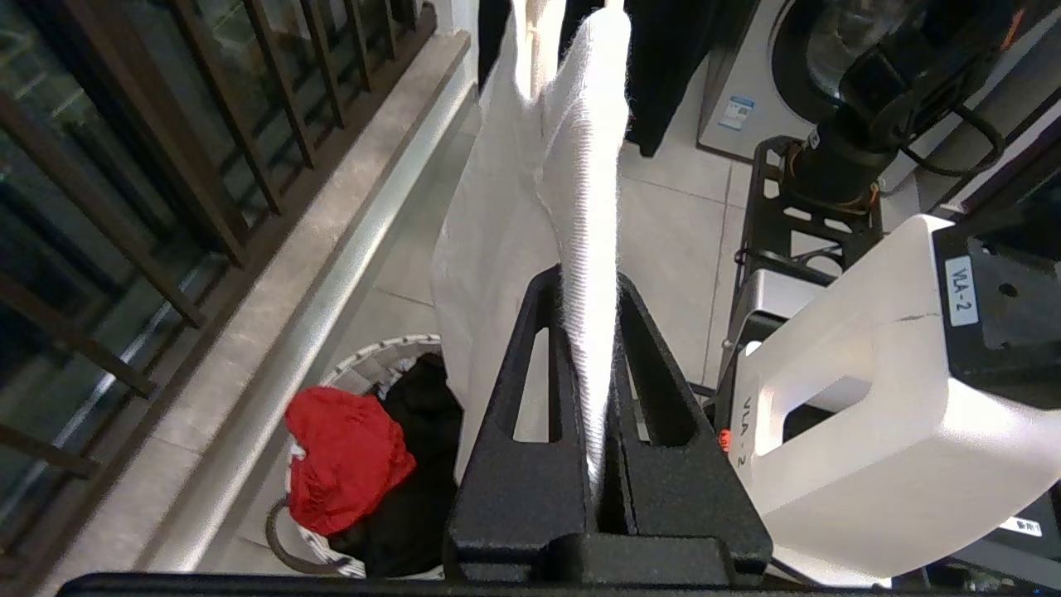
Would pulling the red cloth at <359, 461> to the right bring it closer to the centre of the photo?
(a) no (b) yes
(b) yes
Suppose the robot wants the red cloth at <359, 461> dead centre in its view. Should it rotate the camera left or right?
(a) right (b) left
(b) left
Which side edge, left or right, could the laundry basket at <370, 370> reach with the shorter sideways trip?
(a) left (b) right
(a) left
